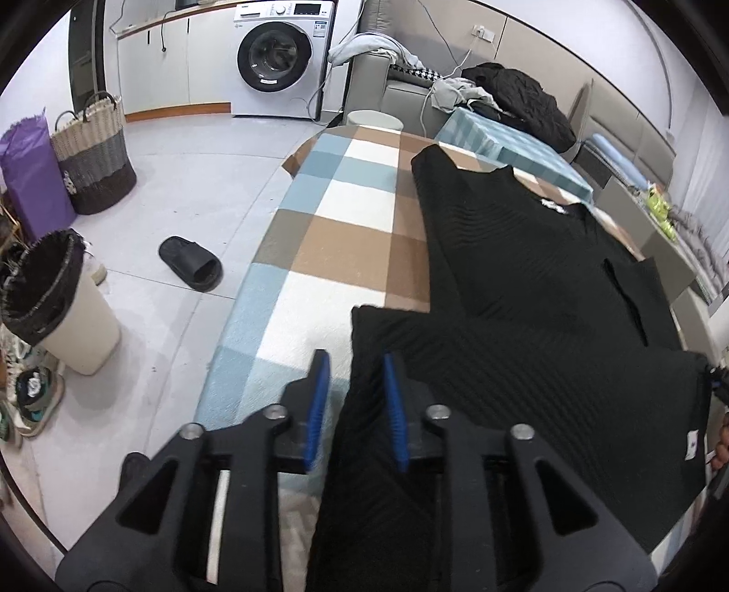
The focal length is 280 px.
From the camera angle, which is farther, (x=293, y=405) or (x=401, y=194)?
(x=401, y=194)

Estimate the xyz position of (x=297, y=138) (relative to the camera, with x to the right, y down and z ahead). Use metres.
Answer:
(-0.323, -0.827, 1.387)

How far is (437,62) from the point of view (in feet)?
4.826

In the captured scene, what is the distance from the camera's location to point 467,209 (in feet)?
0.760

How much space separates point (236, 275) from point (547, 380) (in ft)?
2.509

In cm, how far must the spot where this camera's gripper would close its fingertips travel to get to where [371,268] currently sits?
7.5

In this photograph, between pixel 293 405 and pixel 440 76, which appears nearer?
pixel 293 405

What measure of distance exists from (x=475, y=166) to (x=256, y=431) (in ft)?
1.357

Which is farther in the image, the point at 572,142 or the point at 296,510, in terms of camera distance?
the point at 572,142

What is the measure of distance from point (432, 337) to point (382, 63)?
1.541 metres

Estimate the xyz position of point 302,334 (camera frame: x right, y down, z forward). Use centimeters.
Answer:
(-2.9, 2.6, 14.9)

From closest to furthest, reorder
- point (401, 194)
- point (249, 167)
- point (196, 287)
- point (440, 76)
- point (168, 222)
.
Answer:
point (401, 194) → point (196, 287) → point (168, 222) → point (249, 167) → point (440, 76)

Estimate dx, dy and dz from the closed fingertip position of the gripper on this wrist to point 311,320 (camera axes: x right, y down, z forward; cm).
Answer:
(-2.5, -1.6, 2.5)

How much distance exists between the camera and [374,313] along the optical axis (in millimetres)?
130

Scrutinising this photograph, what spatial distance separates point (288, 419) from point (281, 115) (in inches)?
75.51

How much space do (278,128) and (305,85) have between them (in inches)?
12.95

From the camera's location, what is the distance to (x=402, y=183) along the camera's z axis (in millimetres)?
273

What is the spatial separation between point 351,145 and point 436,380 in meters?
0.295

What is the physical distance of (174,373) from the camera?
531mm

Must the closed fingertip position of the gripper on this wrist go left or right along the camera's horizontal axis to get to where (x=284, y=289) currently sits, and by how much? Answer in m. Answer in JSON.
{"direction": "left", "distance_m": 0.042}

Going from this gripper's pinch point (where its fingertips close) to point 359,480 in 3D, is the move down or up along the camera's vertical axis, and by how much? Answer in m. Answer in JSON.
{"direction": "down", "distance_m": 0.045}

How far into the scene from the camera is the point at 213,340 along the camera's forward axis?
0.606 metres

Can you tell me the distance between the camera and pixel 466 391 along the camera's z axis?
11.9 cm

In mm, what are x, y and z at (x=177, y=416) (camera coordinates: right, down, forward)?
(-385, 281, 472)

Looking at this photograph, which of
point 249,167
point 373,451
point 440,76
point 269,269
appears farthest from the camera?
point 440,76

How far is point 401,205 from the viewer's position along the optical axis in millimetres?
245

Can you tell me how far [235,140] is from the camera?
1.297 metres
